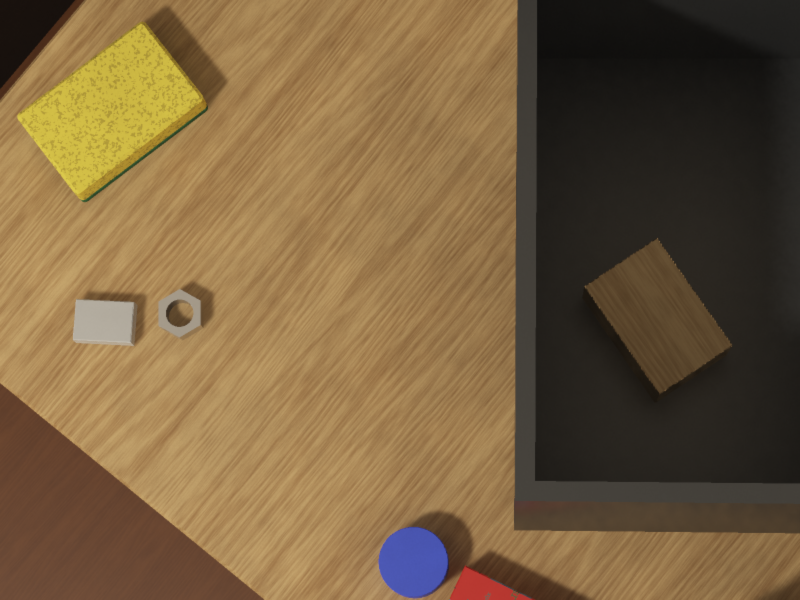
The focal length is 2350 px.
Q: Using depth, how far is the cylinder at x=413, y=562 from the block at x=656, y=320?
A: 0.20 meters
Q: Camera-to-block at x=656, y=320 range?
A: 1.37 meters
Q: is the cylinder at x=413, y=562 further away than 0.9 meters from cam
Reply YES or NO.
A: YES
